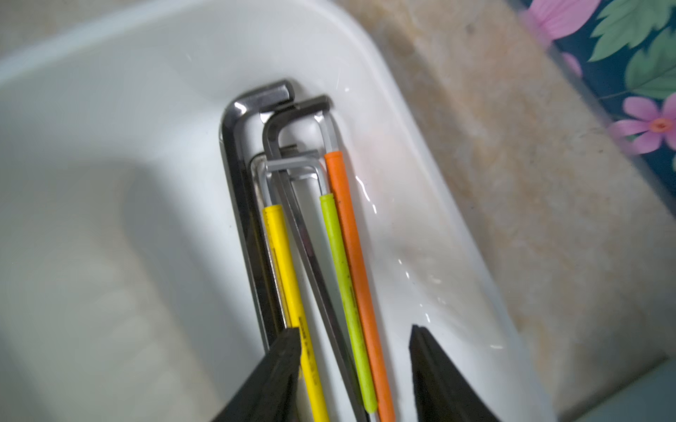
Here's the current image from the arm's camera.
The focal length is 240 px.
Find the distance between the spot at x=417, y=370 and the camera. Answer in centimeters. 8.7 centimeters.
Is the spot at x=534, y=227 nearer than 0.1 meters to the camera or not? No.
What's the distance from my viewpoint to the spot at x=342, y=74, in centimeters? 11.3 centimeters.
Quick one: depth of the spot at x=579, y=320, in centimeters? 18.4 centimeters.
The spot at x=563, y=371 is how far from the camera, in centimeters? 18.0 centimeters.
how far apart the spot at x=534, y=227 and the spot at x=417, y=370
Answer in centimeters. 15.5 centimeters.
